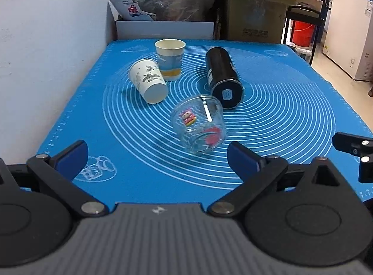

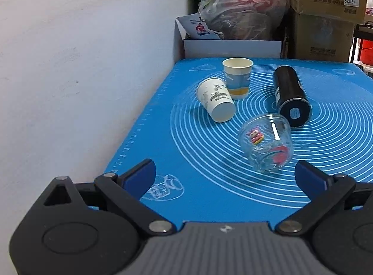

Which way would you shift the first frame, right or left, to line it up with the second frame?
right
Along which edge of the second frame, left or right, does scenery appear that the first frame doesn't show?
left
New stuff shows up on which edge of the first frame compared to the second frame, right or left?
right
